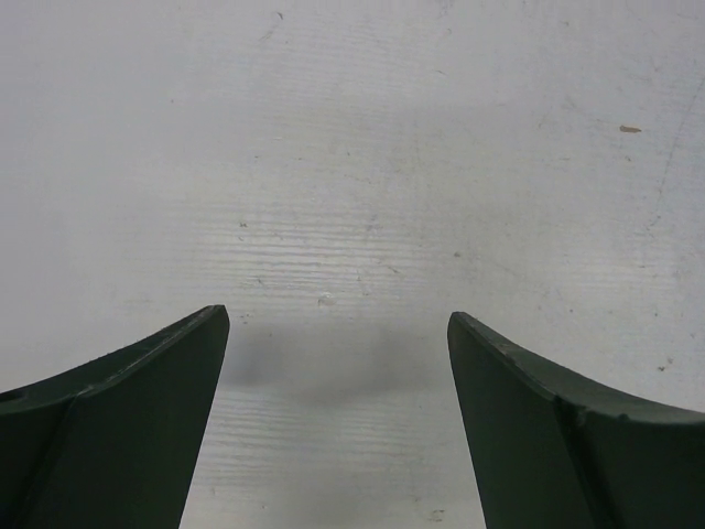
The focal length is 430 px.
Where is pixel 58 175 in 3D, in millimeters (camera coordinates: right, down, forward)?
(-145, -46, 213)

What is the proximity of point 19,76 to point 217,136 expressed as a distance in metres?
0.103

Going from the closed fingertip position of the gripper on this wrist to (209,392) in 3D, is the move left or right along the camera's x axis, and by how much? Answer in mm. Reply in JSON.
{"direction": "left", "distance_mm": 39}

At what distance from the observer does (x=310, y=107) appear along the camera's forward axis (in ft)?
0.740

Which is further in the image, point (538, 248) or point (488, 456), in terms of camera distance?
point (538, 248)

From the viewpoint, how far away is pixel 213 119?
0.725ft

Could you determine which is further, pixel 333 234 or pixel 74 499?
pixel 333 234

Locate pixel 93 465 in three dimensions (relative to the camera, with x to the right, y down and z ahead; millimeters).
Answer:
(-45, 34, 74)

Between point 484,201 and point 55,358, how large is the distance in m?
0.227

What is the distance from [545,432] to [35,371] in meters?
0.225

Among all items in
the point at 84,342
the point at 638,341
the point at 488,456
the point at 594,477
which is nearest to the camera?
the point at 594,477

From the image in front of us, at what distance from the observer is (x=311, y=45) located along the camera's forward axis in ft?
0.750

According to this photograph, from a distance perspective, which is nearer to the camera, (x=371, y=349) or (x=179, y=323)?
(x=179, y=323)

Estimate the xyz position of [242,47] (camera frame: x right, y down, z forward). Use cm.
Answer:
(-5.6, -11.6, 22.6)

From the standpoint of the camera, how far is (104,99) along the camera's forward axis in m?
0.218

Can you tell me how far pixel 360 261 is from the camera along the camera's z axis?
220 millimetres

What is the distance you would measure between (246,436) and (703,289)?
253mm

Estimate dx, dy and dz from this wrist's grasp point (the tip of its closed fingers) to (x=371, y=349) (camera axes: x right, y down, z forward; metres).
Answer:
(0.016, 0.023, 0.067)

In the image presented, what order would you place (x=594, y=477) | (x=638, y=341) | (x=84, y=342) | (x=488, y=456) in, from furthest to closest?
(x=638, y=341)
(x=84, y=342)
(x=488, y=456)
(x=594, y=477)

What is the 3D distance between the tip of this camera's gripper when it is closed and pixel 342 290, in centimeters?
6.9

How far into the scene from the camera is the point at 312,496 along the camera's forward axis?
207mm

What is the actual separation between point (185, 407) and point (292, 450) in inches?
4.26

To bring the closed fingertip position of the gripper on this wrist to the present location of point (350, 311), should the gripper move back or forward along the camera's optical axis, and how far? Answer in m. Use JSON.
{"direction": "forward", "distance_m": 0.068}

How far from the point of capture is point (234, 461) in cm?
20.6

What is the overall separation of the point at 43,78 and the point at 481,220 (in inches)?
9.26

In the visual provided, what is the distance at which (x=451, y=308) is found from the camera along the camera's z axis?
22.1 centimetres

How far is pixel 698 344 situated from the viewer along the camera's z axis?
23.0 cm
